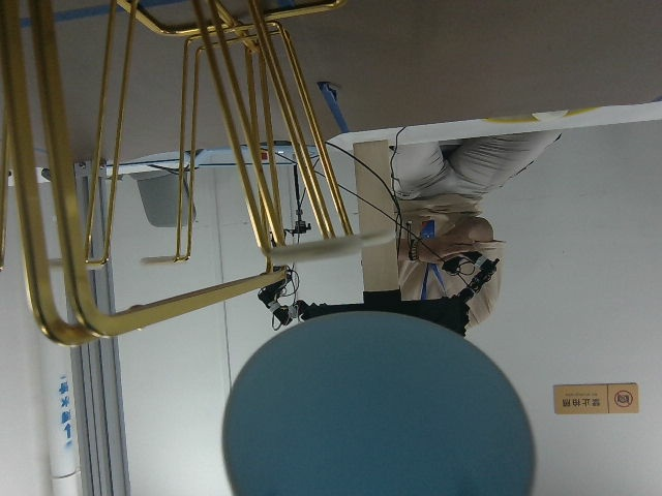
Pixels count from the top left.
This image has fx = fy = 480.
the spot at (76, 304) camera distance (mm) = 117
the spot at (329, 245)-the spot at (621, 237) closer to camera = spot at (329, 245)
the spot at (238, 87) vs the spot at (372, 189) closest = spot at (238, 87)
farther from camera (the spot at (131, 322) vs the spot at (606, 337)) = spot at (606, 337)
